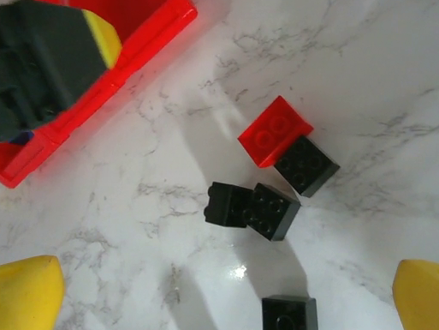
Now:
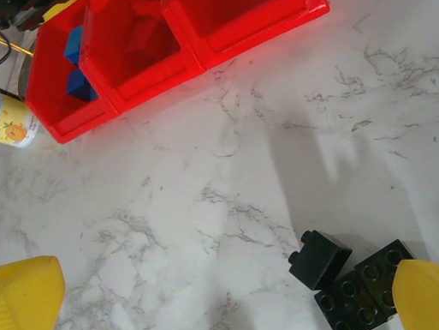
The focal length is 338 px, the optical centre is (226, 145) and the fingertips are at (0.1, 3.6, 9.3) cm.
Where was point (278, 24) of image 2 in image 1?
[162, 34]
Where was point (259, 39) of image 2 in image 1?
[152, 49]
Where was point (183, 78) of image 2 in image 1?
[102, 99]
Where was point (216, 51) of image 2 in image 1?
[121, 68]
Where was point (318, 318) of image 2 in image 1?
[240, 255]
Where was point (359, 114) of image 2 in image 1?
[238, 86]
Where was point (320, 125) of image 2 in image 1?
[213, 104]
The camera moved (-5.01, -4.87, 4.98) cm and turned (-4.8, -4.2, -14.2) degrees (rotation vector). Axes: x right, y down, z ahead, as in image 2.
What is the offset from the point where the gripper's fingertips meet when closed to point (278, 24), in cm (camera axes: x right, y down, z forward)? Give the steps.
Same point in image 1: (162, 34)
Lens distortion: small
Without the rotation = (162, 34) rotated by (4.8, 4.2, 14.2) degrees = (219, -7)
Shift in x = 219 - 278 = -59 px
Pixels from centre = 219 - 226 = -7 px
Depth = (focal length * move right - pixels from centre * move ahead) / shift = (338 * (-5.01) - (-7) * 4.98) / (-59) = (-1693.38 - (-34.86)) / (-59) = -1658.52 / (-59) = 28.1 cm
Right of the camera = (x - centre x) * depth / focal length = (278 - 226) * 28.1 / 338 = 4.3 cm
Down from the camera = (y - centre y) * depth / focal length = (24 - 145) * 28.1 / 338 = -10.1 cm
Offset = (right, down, depth) - fingertips = (4.3, -10.1, 28.1) - (0.1, 3.6, 9.3) = (4.2, -13.7, 18.8) cm
Between the fingers? no
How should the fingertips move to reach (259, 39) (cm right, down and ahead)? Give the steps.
Same point in image 1: (152, 49)
Lens distortion: small
Without the rotation = (152, 49) rotated by (4.8, 4.2, 14.2) degrees = (205, 6)
Shift in x = 205 - 259 = -54 px
Pixels from centre = 205 - 226 = -21 px
Depth = (focal length * move right - pixels from centre * move ahead) / shift = (338 * (-5.01) - (-21) * 4.98) / (-54) = (-1693.38 - (-104.58)) / (-54) = -1588.8 / (-54) = 29.4 cm
Right of the camera = (x - centre x) * depth / focal length = (259 - 226) * 29.4 / 338 = 2.9 cm
Down from the camera = (y - centre y) * depth / focal length = (39 - 145) * 29.4 / 338 = -9.2 cm
Offset = (right, down, depth) - fingertips = (2.9, -9.2, 29.4) - (0.1, 3.6, 9.3) = (2.8, -12.8, 20.1) cm
Between the fingers? no
